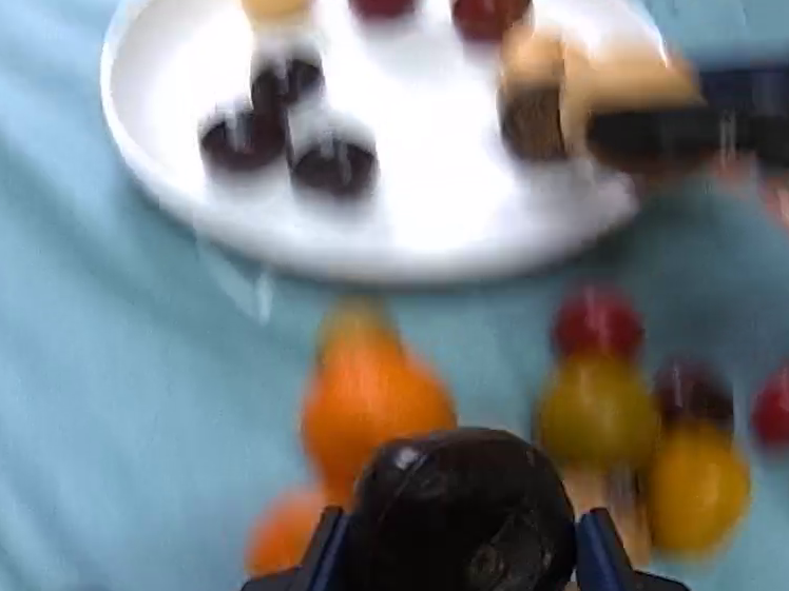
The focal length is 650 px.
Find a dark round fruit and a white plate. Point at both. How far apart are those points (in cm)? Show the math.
Dark round fruit: pixel (460, 532), depth ≈ 10.1 cm
White plate: pixel (454, 209), depth ≈ 24.6 cm
Difference in the image plane ≈ 8.5 cm
Depth difference = 24.6 - 10.1 = 14.5 cm
Total distance = sqrt(difference in the image plane^2 + depth difference^2) = sqrt(8.5^2 + 14.5^2) = 16.8 cm
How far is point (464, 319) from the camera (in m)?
0.232
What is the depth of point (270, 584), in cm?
9.2
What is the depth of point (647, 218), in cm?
26.9
